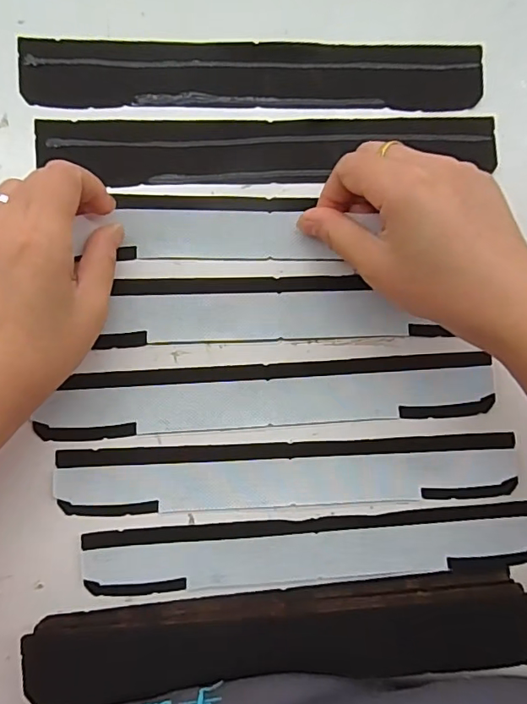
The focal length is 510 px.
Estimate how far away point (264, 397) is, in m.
0.29
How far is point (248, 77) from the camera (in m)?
0.28
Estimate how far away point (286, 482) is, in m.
0.29
